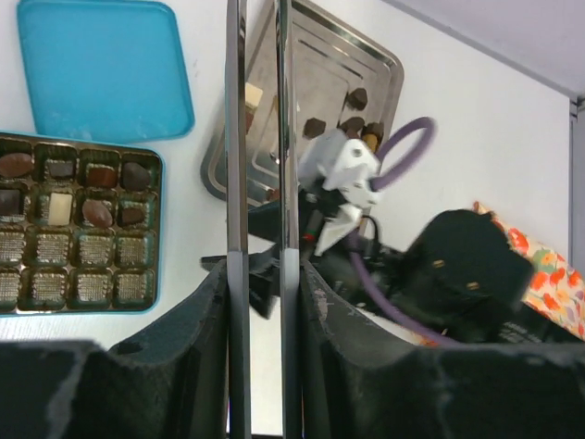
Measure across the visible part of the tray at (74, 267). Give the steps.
Physical size ≈ 17.6 cm
Opposite edges: (57, 312), (66, 141)
Size in pixels = √((66 − 57)² + (312 − 141)²) = 171 px
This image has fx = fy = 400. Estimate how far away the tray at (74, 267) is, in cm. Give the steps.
Distance from the camera = focal length × physical size ÷ size in pixels = 400 × 17.6 ÷ 171 = 41.2 cm
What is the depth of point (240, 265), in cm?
11.7
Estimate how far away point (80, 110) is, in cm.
47.6
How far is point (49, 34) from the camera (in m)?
0.474
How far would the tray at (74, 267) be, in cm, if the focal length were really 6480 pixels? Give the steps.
Distance from the camera = focal length × physical size ÷ size in pixels = 6480 × 17.6 ÷ 171 = 666.9 cm
